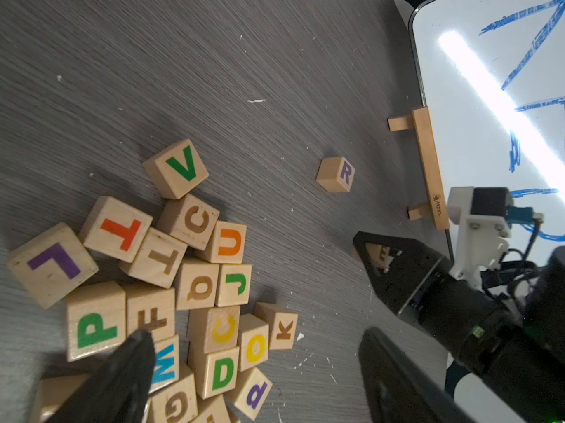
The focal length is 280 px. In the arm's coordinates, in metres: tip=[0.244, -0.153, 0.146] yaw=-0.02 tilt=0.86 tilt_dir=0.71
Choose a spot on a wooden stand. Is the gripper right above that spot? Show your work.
Wooden stand: at (419, 120)
Going straight down, the gripper lands at: (138, 283)
Error right in the picture ≈ 0.399 m
Error up in the picture ≈ 0.167 m
Picture right, in the arm's axes = (cos(yaw), sin(yaw)) = (cos(-0.02), sin(-0.02)) = (1.000, -0.020)
Picture up, in the arm's axes = (-sin(yaw), cos(yaw)) = (0.020, 1.000)
Move = error right · picture right + error up · picture up = 0.399 · (1.000, -0.020) + 0.167 · (0.020, 1.000) = (0.402, 0.159) m
Goal = tip + move = (0.244, -0.153) + (0.402, 0.159) = (0.646, 0.006) m
Distance to move = √(0.402² + 0.159²) = 0.432 m
Lined up (within 0.02 m)? 0.432 ≥ 0.02, so no
